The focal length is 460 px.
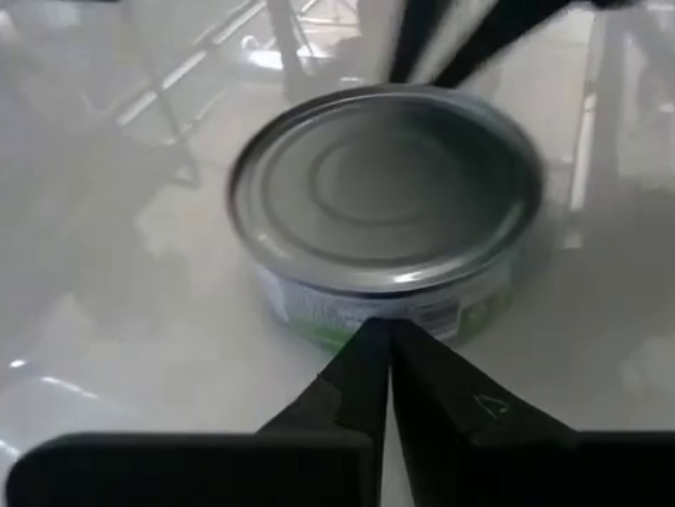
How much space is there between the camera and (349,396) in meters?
0.07

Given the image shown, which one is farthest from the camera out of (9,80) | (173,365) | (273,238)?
(9,80)

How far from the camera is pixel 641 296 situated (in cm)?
13.2

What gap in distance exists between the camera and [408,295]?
0.324ft

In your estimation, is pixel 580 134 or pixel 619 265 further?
pixel 580 134

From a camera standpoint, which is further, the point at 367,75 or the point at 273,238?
the point at 367,75

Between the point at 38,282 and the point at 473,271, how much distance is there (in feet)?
0.48

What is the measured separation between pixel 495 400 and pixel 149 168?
0.580 ft

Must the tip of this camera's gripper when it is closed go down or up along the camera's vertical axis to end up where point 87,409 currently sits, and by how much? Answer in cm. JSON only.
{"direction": "down", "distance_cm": 2.2}

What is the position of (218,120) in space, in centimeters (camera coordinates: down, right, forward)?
(-6.3, -5.6, 21.7)

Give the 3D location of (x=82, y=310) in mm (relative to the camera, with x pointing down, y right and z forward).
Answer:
(18, -83, 148)

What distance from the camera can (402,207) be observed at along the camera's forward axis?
0.368 feet

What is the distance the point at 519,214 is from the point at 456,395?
0.189ft

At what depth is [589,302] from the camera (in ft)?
0.43

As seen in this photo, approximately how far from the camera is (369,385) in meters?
0.07

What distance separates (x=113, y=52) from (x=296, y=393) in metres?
0.26

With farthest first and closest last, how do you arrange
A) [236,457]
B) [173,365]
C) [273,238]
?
[173,365]
[273,238]
[236,457]

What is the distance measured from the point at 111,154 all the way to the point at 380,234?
15.3 cm

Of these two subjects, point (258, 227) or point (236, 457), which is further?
point (258, 227)

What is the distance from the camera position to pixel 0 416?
12.6 cm

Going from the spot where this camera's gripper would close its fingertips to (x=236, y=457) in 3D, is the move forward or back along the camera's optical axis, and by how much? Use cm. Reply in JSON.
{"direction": "back", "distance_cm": 7.5}

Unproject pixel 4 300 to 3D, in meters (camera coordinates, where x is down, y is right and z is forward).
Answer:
(0.016, -0.112, 0.154)

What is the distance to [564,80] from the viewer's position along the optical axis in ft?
0.69

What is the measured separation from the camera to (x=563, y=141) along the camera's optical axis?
0.601 ft

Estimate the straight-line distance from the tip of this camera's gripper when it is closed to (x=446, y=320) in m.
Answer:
0.01

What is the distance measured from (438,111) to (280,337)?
8.0cm

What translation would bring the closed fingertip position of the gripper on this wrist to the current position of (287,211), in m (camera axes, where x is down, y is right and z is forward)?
(-0.030, -0.025, 0.004)
